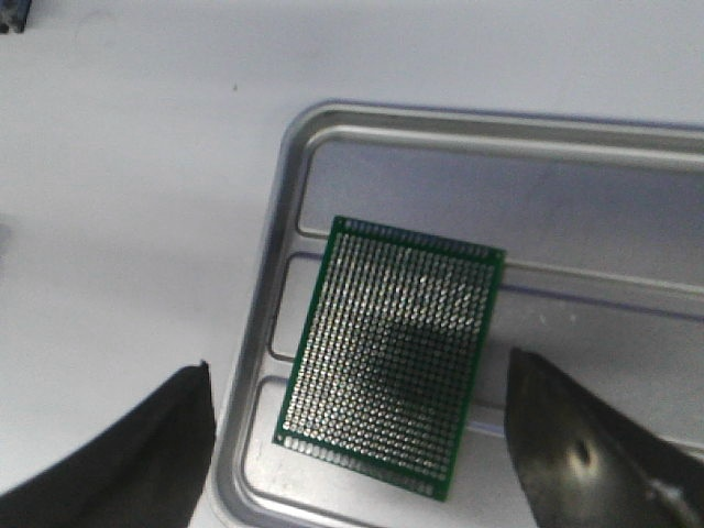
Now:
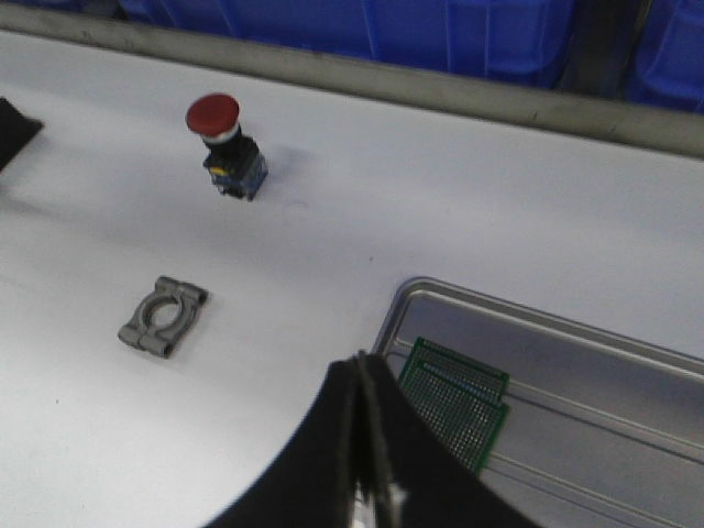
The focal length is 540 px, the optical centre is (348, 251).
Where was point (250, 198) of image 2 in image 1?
[20, 27]
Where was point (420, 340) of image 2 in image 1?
[340, 221]
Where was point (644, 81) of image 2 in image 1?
out of view
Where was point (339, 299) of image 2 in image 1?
[195, 175]
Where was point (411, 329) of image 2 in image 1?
[322, 204]
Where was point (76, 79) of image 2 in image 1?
out of view
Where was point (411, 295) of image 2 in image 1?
[314, 140]
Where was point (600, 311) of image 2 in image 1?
[659, 92]
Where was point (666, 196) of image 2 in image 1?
out of view
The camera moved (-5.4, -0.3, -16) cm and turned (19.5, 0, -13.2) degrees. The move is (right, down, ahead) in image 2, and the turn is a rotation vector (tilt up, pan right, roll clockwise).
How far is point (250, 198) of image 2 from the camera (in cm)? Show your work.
Match in image 1: (20, 27)
Lens distortion: small
With the camera's turn undone = (20, 27) rotated by (-19.5, 0, 13.2) degrees = (85, 160)
Parallax in x = 85 - 250 = -165 px
Pixels from centre = 85 - 348 = -263 px
Depth = (focal length * move right - pixels from centre * move ahead) / parallax = (540 * (-5.4) - (-263) * (-16)) / (-165) = (-2916 - 4208) / (-165) = -7124 / (-165) = 43.2 cm
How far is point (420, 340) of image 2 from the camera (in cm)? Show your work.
Match in image 1: (340, 221)
Lens distortion: small
With the camera's turn undone = (340, 221) rotated by (-19.5, 0, 13.2) degrees = (325, 406)
Parallax in x = 325 - 420 = -95 px
Pixels from centre = 325 - 348 = -23 px
Depth = (focal length * move right - pixels from centre * move ahead) / parallax = (540 * (-5.4) - (-23) * (-16)) / (-95) = (-2916 - 368) / (-95) = -3284 / (-95) = 34.6 cm
